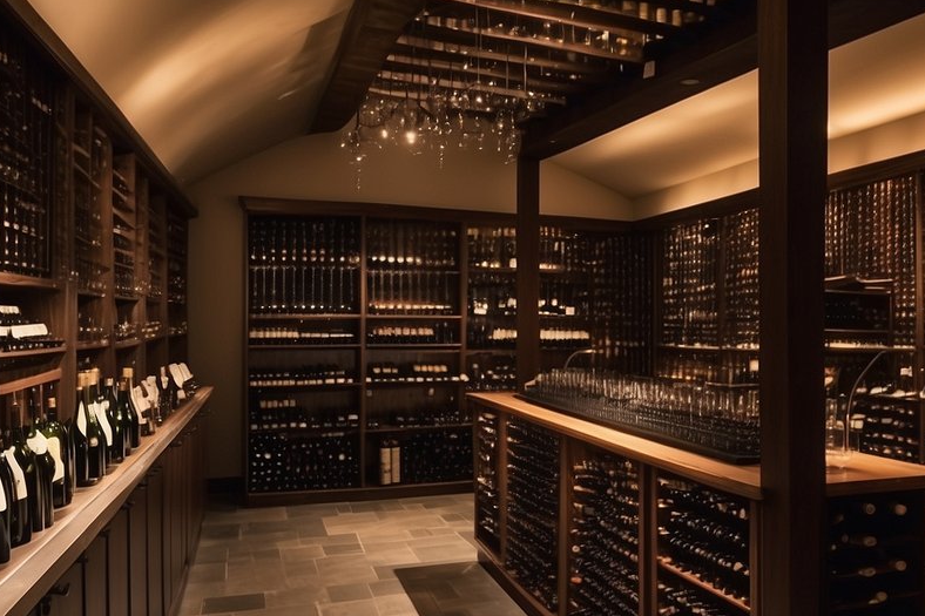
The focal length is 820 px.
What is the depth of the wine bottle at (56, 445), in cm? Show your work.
Opposite edges: (50, 395), (66, 505)
Physical size ≈ 38.1 cm
Size in pixels = √((66 - 50)² + (505 - 395)²) = 111 px
Depth = focal length × physical size / size in pixels = 820 × 38.1 / 111 = 281.5 cm
